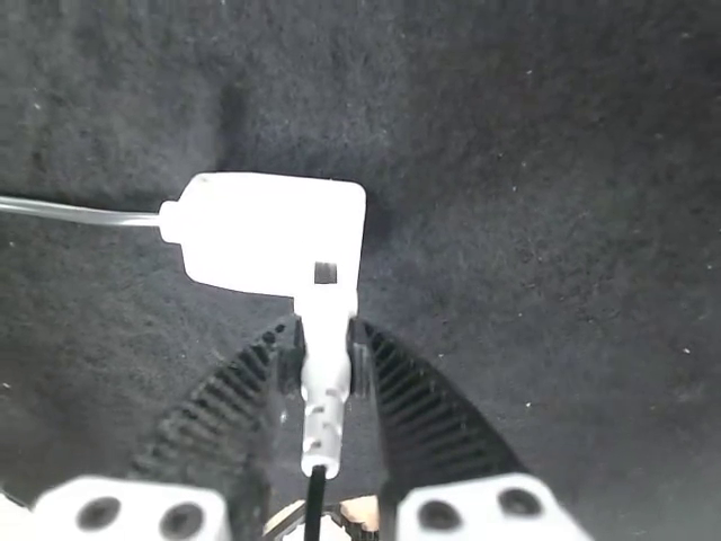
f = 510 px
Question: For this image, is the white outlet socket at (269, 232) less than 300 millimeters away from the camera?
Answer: Yes.

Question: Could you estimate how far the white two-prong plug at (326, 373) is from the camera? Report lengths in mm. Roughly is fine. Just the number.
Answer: 120

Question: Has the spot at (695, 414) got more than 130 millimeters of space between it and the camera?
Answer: Yes.

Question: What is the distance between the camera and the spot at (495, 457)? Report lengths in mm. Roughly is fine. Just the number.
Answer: 87

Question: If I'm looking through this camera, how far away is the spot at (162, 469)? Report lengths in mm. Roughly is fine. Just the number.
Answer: 82

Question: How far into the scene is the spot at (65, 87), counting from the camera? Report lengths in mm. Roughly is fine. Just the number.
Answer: 130

